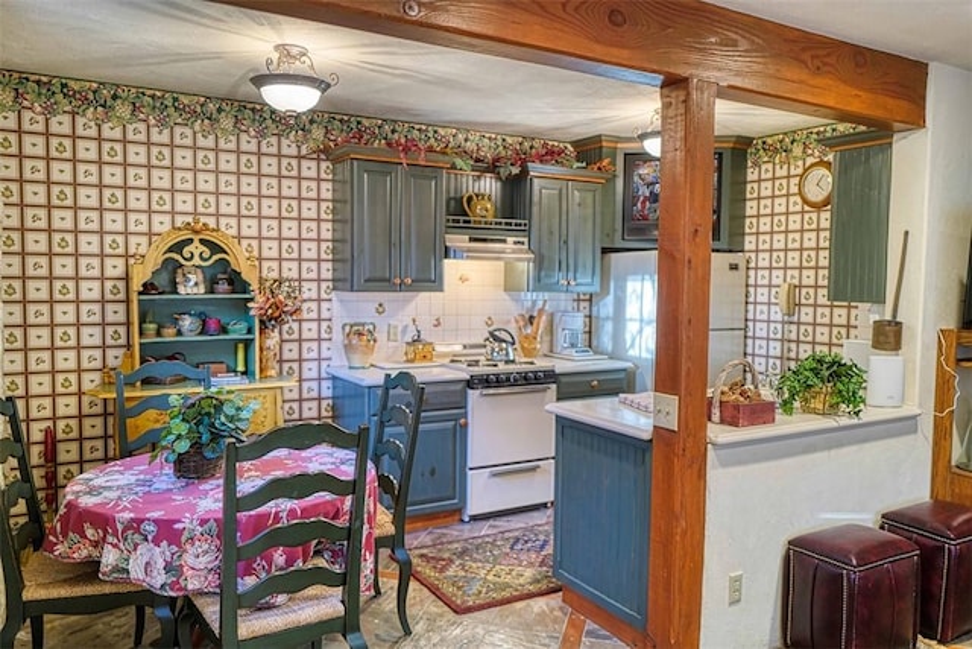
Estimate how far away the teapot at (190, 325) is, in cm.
421.9
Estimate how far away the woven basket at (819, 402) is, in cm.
318.2
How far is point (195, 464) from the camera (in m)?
2.740
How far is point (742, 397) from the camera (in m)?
2.943
